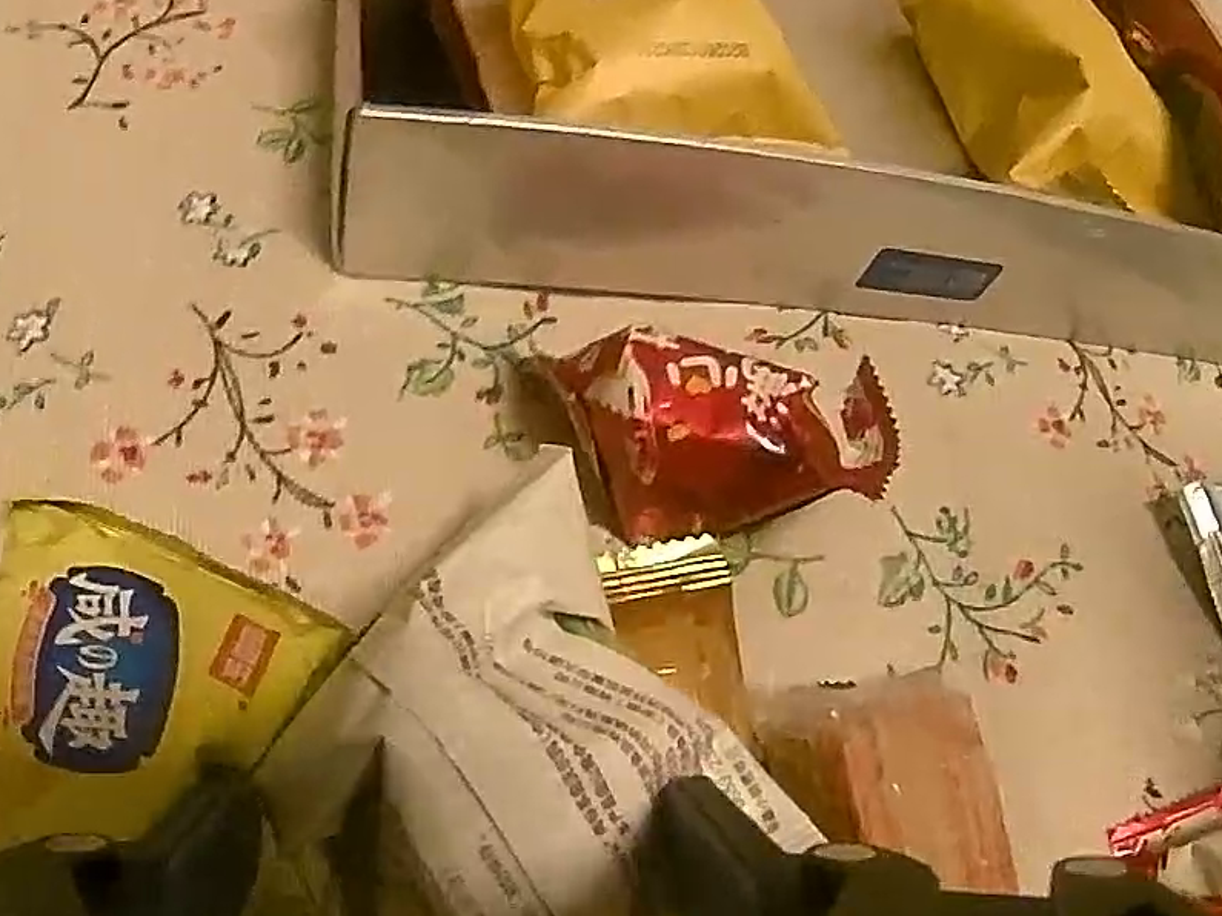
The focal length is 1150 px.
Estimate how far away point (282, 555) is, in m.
0.197
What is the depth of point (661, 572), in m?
0.204
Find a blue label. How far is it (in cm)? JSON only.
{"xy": [96, 649], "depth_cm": 15.8}
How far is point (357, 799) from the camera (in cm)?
14.2
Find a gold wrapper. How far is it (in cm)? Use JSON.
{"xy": [1044, 94], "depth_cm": 23.8}
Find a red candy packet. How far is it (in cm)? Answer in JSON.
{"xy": [694, 434], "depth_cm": 19.2}
